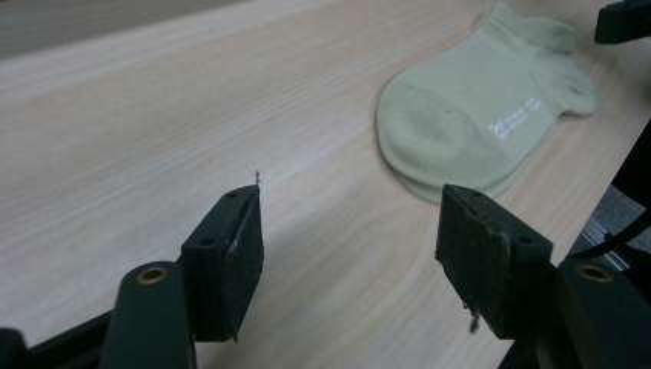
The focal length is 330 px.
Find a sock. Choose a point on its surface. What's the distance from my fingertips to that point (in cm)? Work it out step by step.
Where the fingertips would meet: pixel (354, 206), depth: about 11.4 cm
Sock: pixel (470, 106), depth: about 19.7 cm
Forward = object depth - fingertip depth = 19.7 - 11.4 = 8.3 cm
Right of the fingertips: about 7.7 cm
Down from the fingertips: about -5.4 cm
Straight-line distance = sqrt(forward^2 + right^2 + down^2) = sqrt(8.3^2 + 7.7^2 + (-5.4)^2) = 12.5 cm
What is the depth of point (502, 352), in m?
0.134
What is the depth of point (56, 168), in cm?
11.7
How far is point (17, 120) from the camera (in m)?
0.120
